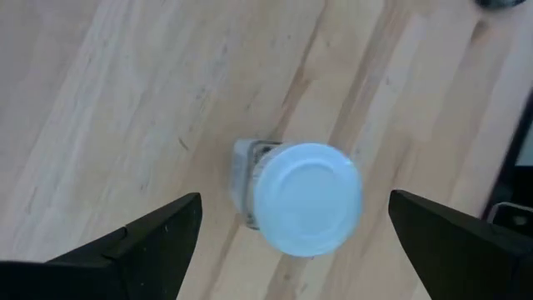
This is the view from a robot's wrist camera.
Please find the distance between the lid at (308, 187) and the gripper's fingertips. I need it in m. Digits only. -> 0.010
